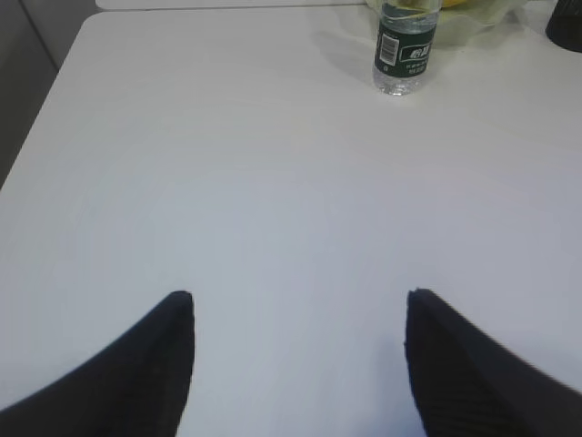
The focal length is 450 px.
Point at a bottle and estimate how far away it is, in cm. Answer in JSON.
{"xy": [406, 20], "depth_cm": 45.5}
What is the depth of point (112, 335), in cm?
34.8
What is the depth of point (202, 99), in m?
0.526
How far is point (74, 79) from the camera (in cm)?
55.5
